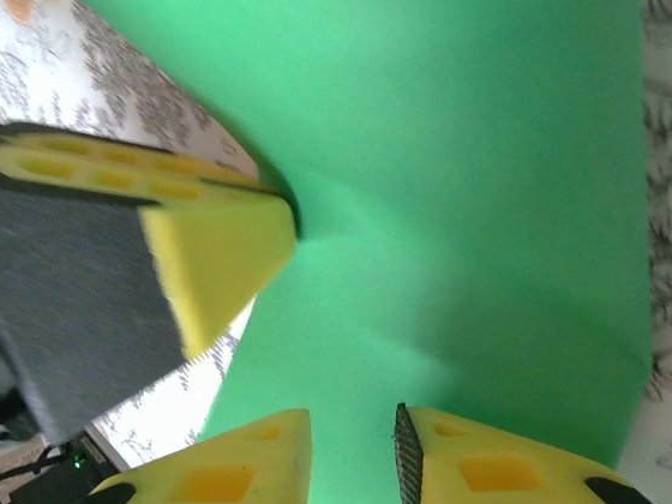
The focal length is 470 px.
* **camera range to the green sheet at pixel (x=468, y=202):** 8.2 cm
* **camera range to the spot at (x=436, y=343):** 9.9 cm
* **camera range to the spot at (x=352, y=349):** 11.6 cm
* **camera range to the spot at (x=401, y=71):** 8.2 cm
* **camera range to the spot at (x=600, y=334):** 7.4 cm
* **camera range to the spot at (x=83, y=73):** 18.3 cm
